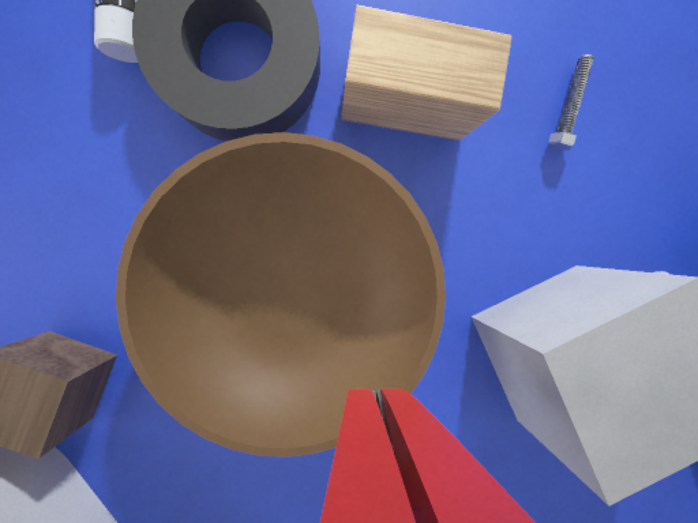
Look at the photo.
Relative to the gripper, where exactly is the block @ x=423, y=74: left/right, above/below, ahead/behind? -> Using the gripper's own axes, the move from the fingertips to the block @ x=423, y=74 is 0.018 metres right, 0.097 metres up and 0.033 metres forward.
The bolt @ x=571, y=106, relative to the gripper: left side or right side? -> To grasp the bolt @ x=571, y=106, the jaws have to slide right.
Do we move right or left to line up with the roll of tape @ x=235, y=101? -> Aligning the TCP with the roll of tape @ x=235, y=101 requires a shift to the left.
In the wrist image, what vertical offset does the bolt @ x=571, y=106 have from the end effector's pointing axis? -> In the gripper frame, the bolt @ x=571, y=106's up/down displacement from the approach line is 0.095 metres up.
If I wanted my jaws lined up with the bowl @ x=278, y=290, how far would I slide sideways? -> I need to move sideways to line up with the bowl @ x=278, y=290, and the move is 0.034 metres left.
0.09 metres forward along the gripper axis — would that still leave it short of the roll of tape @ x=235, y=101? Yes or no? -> no
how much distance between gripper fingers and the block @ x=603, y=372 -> Distance from the claw tips to the block @ x=603, y=372 is estimated at 0.070 metres.
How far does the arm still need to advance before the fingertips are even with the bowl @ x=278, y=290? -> The forward distance from the fingertips along the gripper's axis to the bowl @ x=278, y=290 is 0.056 metres.
